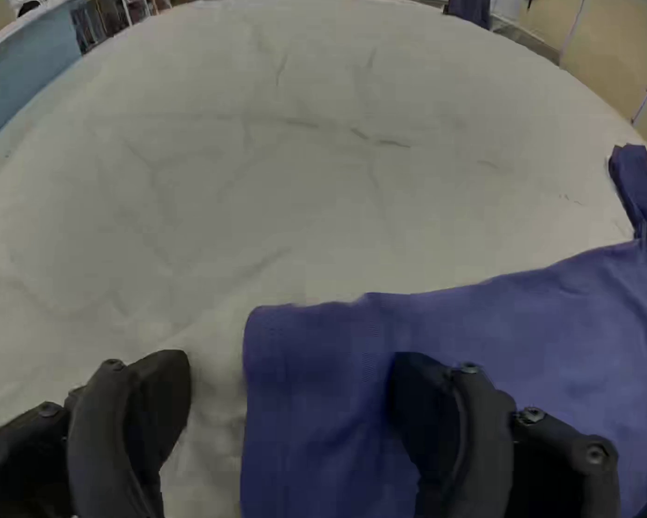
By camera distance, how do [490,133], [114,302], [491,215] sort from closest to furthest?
1. [114,302]
2. [491,215]
3. [490,133]

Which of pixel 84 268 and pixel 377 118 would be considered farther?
pixel 377 118

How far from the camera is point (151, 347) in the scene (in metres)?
0.111

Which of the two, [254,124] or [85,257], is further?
[254,124]

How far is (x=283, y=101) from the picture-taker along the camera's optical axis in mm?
235

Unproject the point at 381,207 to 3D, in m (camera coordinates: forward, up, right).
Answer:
(0.152, 0.030, 0.034)

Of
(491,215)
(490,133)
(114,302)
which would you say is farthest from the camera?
(490,133)

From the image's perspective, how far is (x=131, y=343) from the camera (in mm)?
112

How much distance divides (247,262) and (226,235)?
2.4cm

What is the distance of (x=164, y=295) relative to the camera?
0.125m

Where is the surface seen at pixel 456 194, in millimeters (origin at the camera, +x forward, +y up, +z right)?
(157, 40, 88)

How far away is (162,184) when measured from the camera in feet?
0.573

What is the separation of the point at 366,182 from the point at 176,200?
13.1cm

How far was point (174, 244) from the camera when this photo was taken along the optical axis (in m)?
0.143

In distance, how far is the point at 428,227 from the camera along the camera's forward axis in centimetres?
14.4

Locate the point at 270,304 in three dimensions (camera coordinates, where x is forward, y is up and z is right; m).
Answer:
(0.123, -0.022, -0.025)

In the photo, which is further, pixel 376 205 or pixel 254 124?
pixel 254 124

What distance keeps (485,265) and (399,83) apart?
23.8cm

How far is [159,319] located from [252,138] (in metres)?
0.159

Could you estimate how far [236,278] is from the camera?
0.429 feet

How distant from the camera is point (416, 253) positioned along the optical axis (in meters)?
0.135

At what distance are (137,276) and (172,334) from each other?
1.89 inches

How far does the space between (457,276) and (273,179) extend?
5.01 inches
